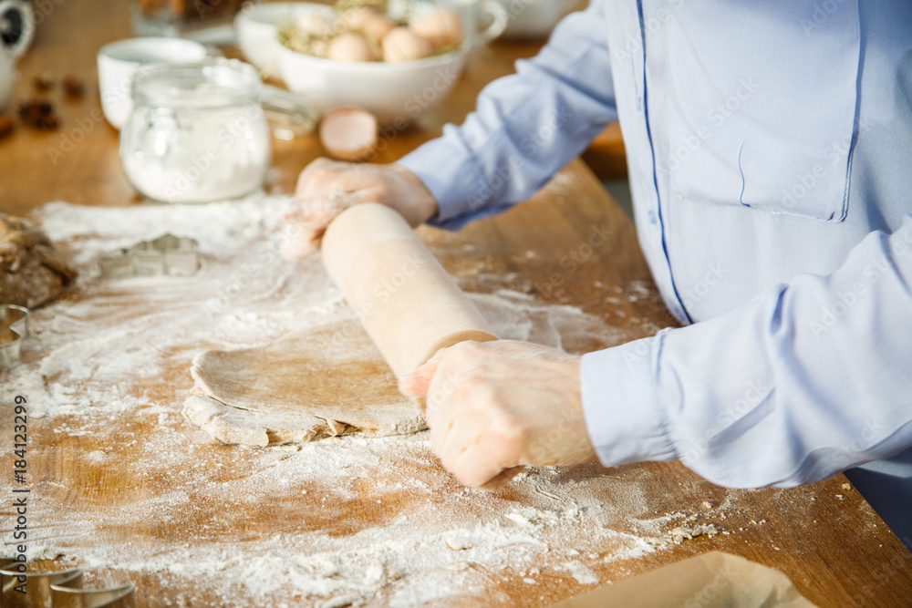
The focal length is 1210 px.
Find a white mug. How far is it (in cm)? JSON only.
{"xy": [128, 64], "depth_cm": 116.9}
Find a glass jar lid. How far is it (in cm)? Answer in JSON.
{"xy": [196, 85], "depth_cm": 112.1}
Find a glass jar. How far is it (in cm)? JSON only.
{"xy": [195, 131], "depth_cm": 106.1}
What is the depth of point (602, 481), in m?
0.791
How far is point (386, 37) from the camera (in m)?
1.233
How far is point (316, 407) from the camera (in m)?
0.826
